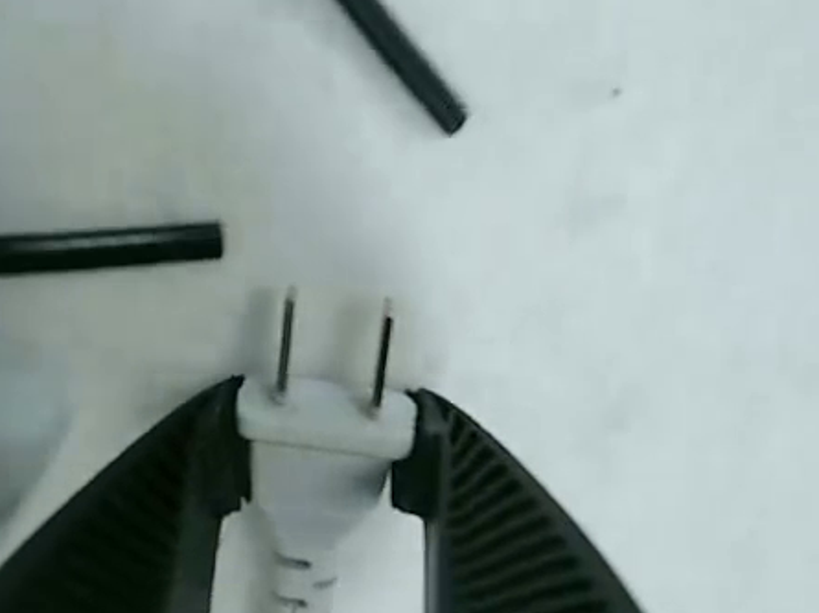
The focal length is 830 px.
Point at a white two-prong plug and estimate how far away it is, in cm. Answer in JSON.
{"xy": [326, 442], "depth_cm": 12.1}
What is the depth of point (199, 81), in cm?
11.5
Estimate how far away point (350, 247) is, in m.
0.12
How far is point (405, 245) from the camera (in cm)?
12.5
